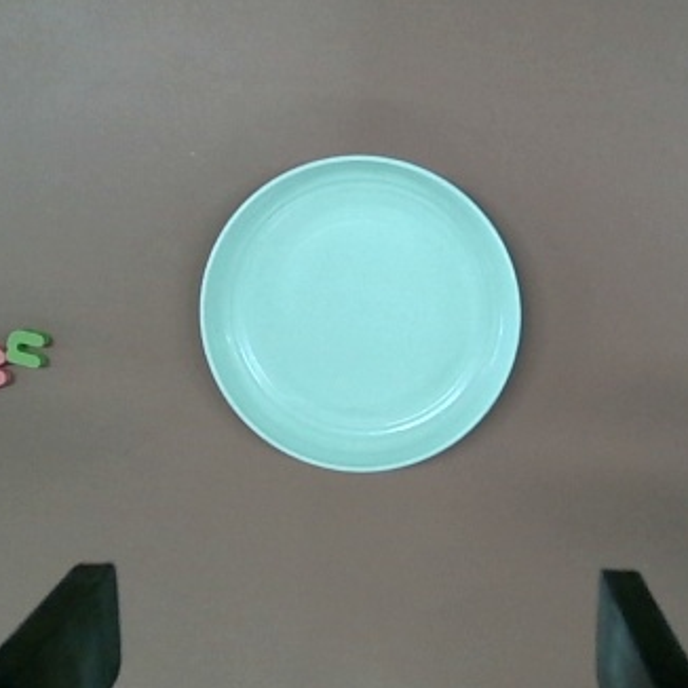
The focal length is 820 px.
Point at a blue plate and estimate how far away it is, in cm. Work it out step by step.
Pixel: (359, 285)
Opposite edges: (248, 201), (472, 424)
Apparent span = √((472 − 248)² + (424 − 201)²) = 316 px
Real span ≈ 19.7 cm
Depth = focal length × real span ÷ apparent span = 820 × 19.7 ÷ 316 = 51.1 cm
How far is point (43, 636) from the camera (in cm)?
12.2
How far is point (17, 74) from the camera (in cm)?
51.8
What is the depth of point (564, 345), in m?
0.528
